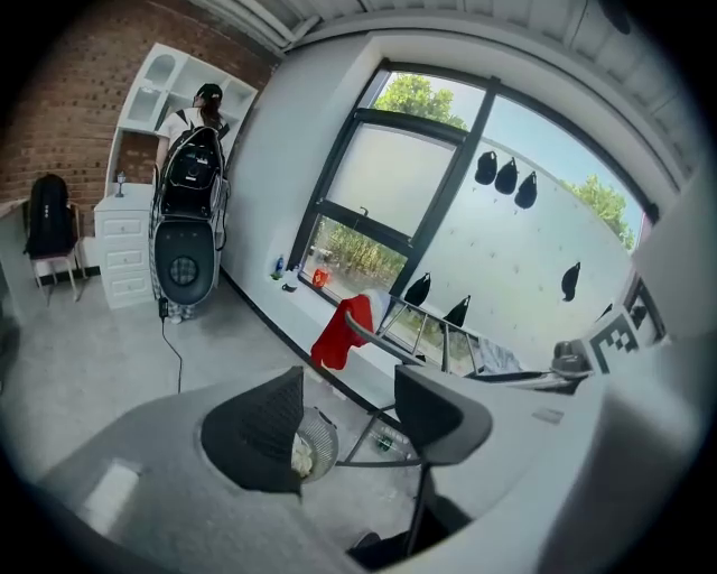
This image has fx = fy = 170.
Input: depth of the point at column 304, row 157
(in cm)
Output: 98.8 cm
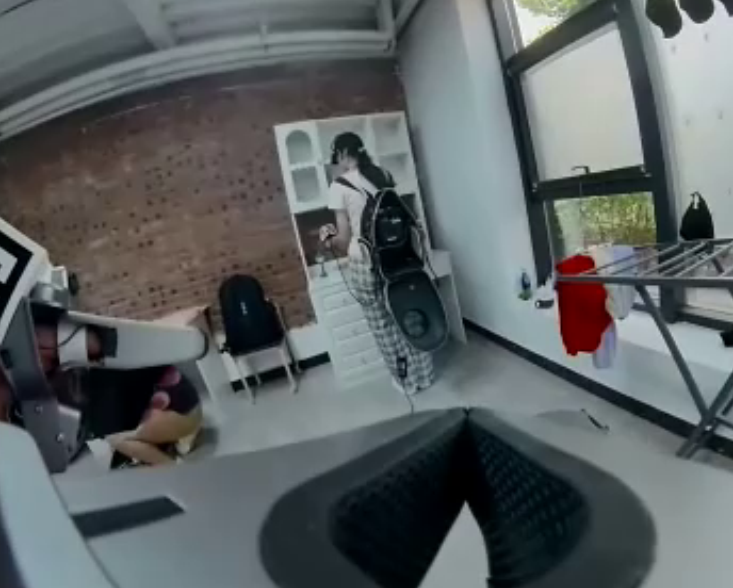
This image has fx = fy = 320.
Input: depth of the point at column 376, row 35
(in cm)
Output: 208.2 cm
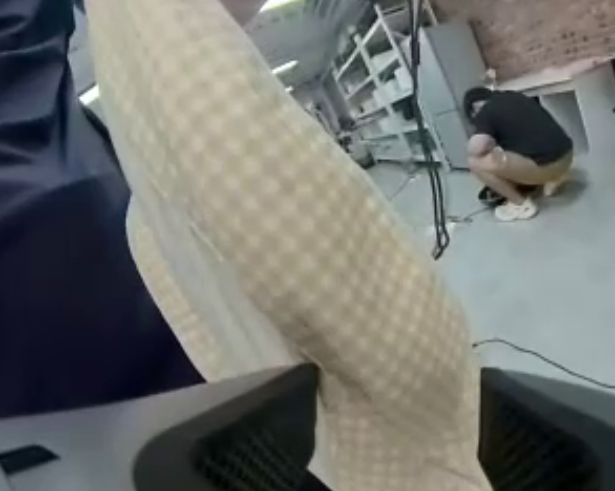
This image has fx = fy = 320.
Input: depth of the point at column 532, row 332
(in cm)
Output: 99.4 cm
